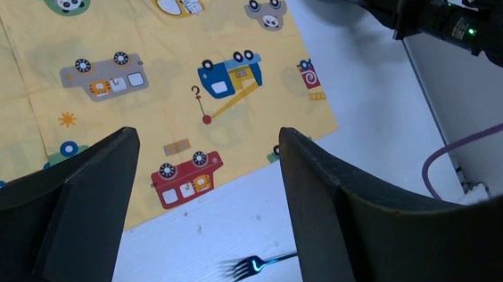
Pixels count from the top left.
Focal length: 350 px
**Quick one: lateral offset from the jaws to the yellow placemat at (170,42)?**
Around 63 mm to the left.

**Quick one: lateral offset from the jaws to the fork at (250,266)?**
Around 46 mm to the right.

**What's the along-axis gap between the gripper tips and the fork at (250,266)?**
Roughly 33 mm.

**Forward gap along the approach axis between gripper tips and the yellow placemat at (170,42)?**
Approximately 287 mm.

